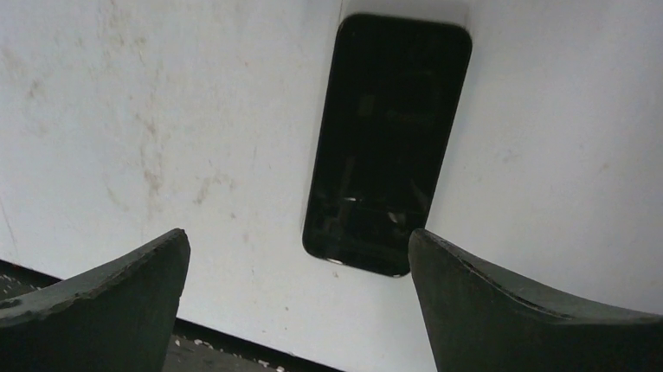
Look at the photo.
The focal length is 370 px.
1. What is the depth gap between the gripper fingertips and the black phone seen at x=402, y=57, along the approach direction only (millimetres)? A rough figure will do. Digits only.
103
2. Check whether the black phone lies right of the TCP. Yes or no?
Yes
